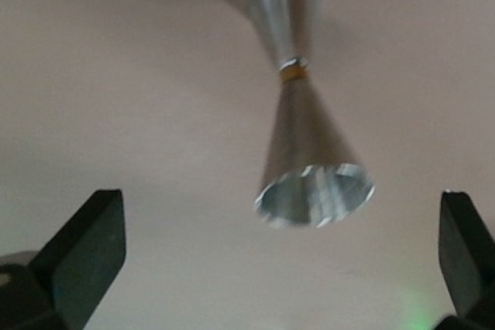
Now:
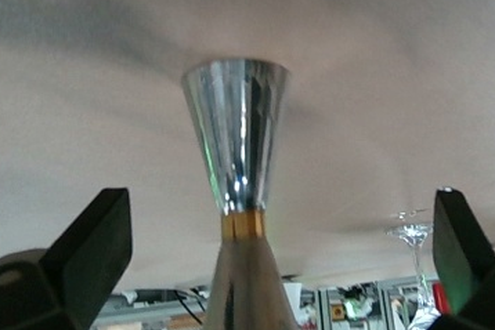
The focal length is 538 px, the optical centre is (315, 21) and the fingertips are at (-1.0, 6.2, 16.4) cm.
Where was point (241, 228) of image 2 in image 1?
[291, 74]
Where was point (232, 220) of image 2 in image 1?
[284, 71]
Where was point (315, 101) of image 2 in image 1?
[347, 18]
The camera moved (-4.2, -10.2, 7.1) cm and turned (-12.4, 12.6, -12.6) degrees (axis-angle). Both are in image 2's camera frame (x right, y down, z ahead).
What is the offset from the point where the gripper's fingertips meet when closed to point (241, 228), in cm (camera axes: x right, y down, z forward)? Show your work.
Same point in image 1: (291, 74)
Lens distortion: small
Without the rotation = (291, 74) rotated by (12.4, -12.6, 12.6) degrees = (171, -63)
Disparity in y = -63 - 228 = -291 px
Pixels from centre = -63 - 21 = -84 px
Depth = (focal length · move down - pixels from centre · move ahead) / disparity = (538 · (-10.2) - (-84) · 7.1) / (-291) = (-5487.6 - (-596.4)) / (-291) = -4891.2 / (-291) = 16.8 cm
Right of the camera = (x - centre x) · depth / focal length = (241 - 315) · 16.8 / 538 = -2.3 cm
Down from the camera = (y - centre y) · depth / focal length = (228 - 21) · 16.8 / 538 = 6.5 cm
From the fingertips = (right, down, depth) - fingertips = (-2.3, 6.5, 16.8) - (-1.0, 6.2, 16.4) = (-1.3, 0.3, 0.4) cm
Between the fingers? yes
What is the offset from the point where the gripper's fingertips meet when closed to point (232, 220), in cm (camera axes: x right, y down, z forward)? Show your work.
Same point in image 1: (284, 71)
Lens distortion: small
Without the rotation = (284, 71) rotated by (12.4, -12.6, 12.6) degrees = (164, -68)
Disparity in y = -68 - 220 = -288 px
Pixels from centre = -68 - 21 = -89 px
Depth = (focal length · move down - pixels from centre · move ahead) / disparity = (538 · (-10.2) - (-89) · 7.1) / (-288) = (-5487.6 - (-631.9)) / (-288) = -4855.7 / (-288) = 16.9 cm
Right of the camera = (x - centre x) · depth / focal length = (232 - 315) · 16.9 / 538 = -2.6 cm
Down from the camera = (y - centre y) · depth / focal length = (220 - 21) · 16.9 / 538 = 6.3 cm
From the fingertips = (right, down, depth) - fingertips = (-2.6, 6.3, 16.9) - (-1.0, 6.2, 16.4) = (-1.6, 0.1, 0.5) cm
Between the fingers? yes
